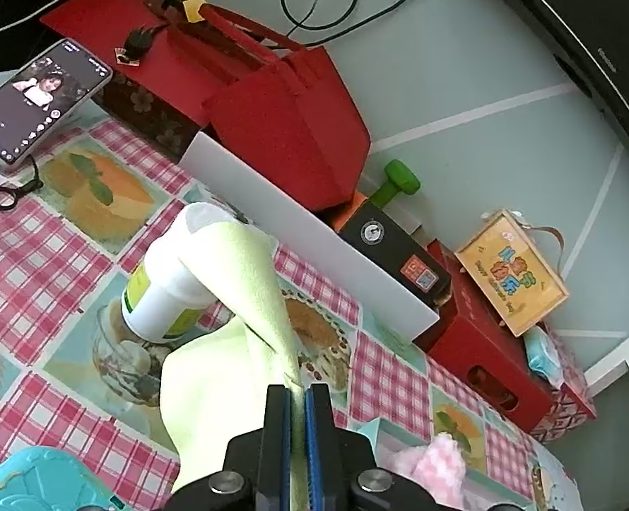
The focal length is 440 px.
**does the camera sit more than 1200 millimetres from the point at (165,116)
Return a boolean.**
False

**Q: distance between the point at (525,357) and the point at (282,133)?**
About 599 millimetres.

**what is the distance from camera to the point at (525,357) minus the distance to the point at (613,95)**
About 202 millimetres.

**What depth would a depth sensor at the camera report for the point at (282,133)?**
About 506 millimetres.

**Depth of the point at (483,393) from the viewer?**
About 680 millimetres.

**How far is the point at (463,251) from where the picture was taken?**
About 782 millimetres.

